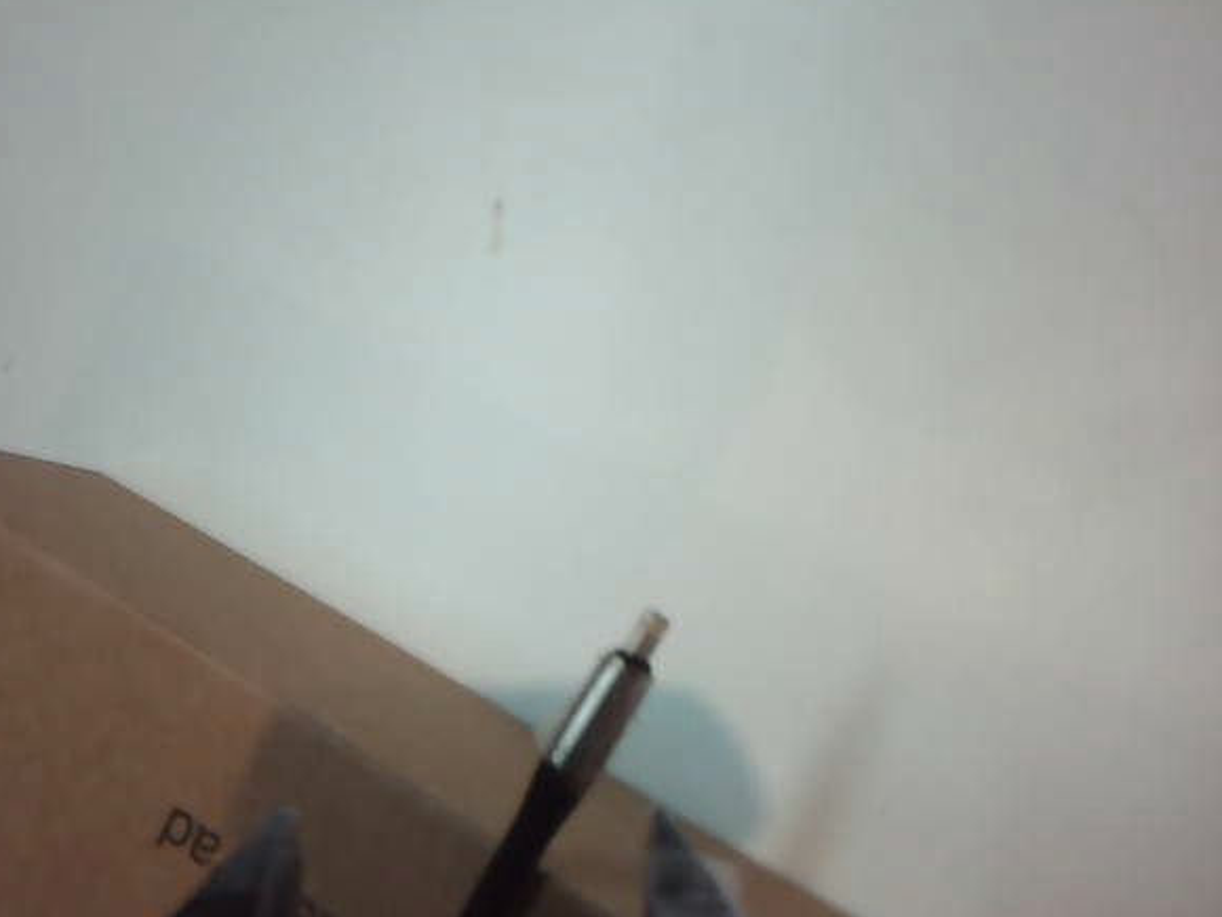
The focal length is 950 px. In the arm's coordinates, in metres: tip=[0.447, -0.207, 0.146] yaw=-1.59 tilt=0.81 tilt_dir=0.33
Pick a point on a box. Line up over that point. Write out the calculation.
Box: at (106, 692)
Going straight down, the gripper lands at: (583, 811)
Gap right in the picture ≈ -0.079 m
Gap up in the picture ≈ 0.013 m
Picture right, in the arm's axes = (cos(yaw), sin(yaw)) = (cos(-1.59), sin(-1.59)) = (-0.019, -1.000)
Picture up, in the arm's axes = (-sin(yaw), cos(yaw)) = (1.000, -0.019)
Move = gap right × picture right + gap up × picture up = -0.079 × (-0.019, -1.000) + 0.013 × (1.000, -0.019) = (0.015, 0.079) m
Target = tip + move = (0.447, -0.207) + (0.015, 0.079) = (0.462, -0.128) m
Length of the move = √(0.015² + 0.079²) = 0.080 m
Lined up before moving (within 0.02 m)? 0.080 ≥ 0.02, so no
